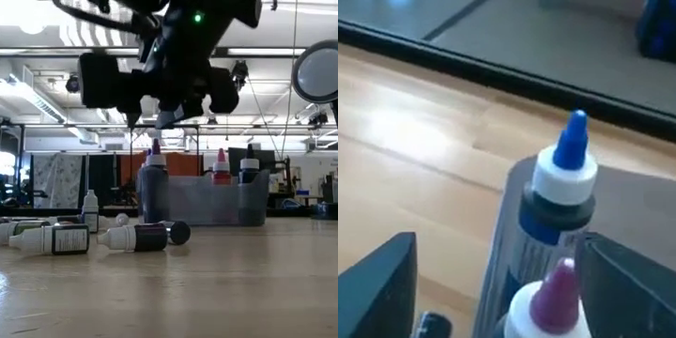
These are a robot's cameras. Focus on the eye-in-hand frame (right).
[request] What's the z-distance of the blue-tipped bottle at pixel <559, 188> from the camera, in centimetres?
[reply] 20.9
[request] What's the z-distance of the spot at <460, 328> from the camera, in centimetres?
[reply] 24.9
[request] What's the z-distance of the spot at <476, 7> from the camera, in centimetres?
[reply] 293.8
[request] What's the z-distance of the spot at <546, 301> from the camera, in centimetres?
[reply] 14.1
